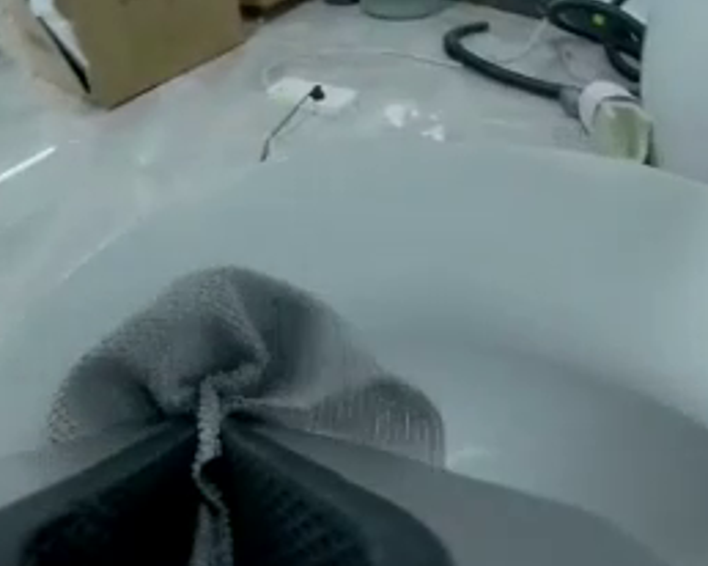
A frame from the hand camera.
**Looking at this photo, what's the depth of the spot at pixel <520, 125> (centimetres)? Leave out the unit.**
99

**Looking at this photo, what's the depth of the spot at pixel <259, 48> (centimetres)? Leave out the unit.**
130

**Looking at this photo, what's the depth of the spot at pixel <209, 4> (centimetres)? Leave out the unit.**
110

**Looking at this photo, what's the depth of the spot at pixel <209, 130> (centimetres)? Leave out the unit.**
96

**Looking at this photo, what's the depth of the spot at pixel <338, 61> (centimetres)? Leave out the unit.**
121

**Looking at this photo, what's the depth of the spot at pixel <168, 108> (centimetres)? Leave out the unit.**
105

